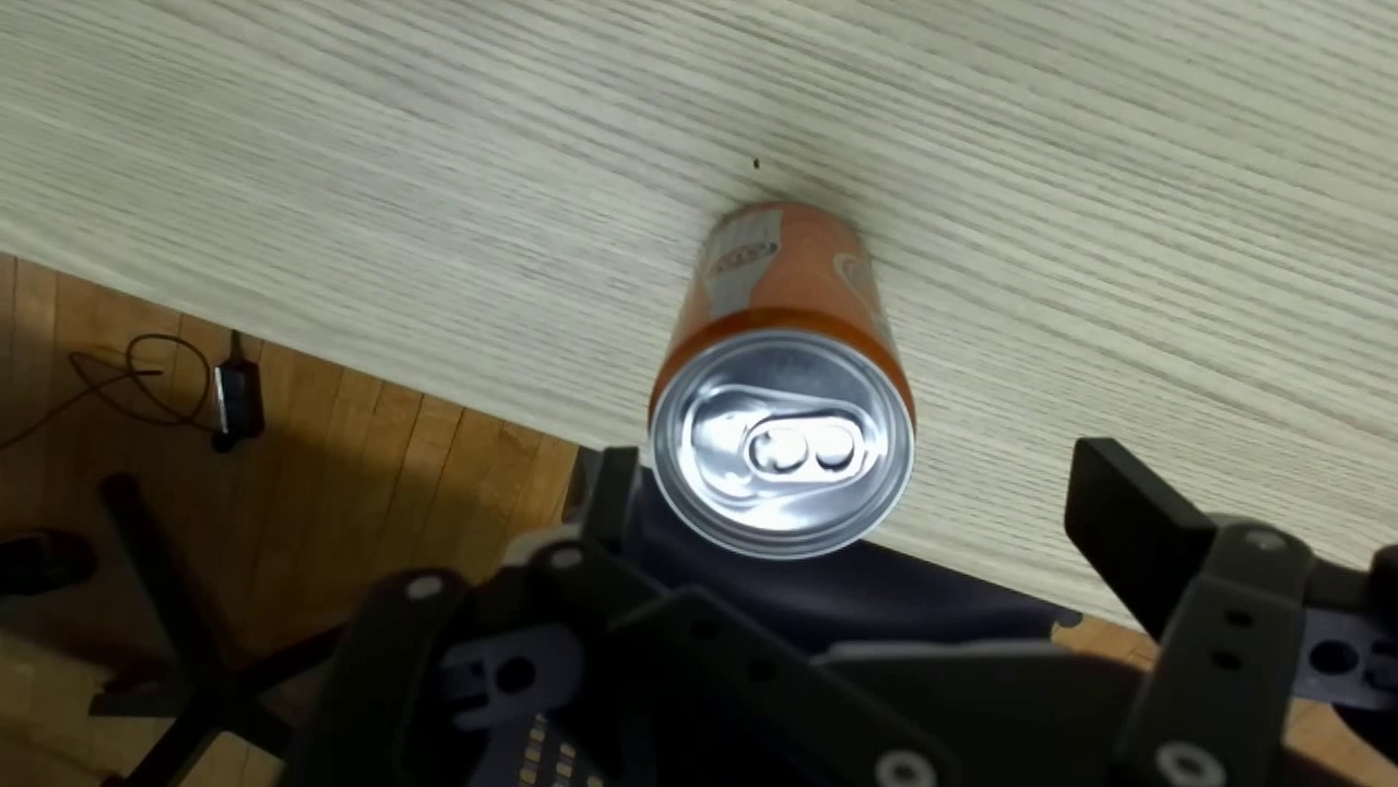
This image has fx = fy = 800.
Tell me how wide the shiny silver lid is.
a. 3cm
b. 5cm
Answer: b
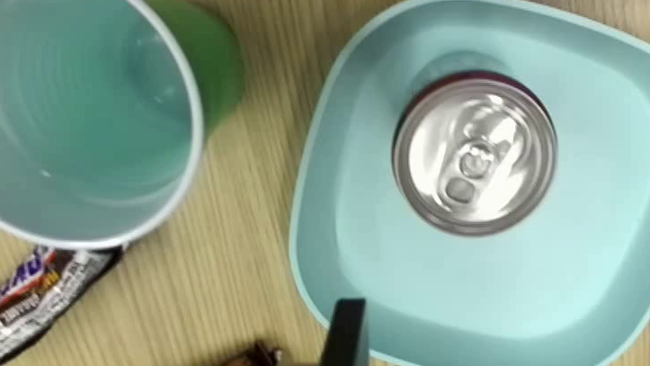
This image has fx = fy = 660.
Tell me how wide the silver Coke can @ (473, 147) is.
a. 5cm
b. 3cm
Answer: a
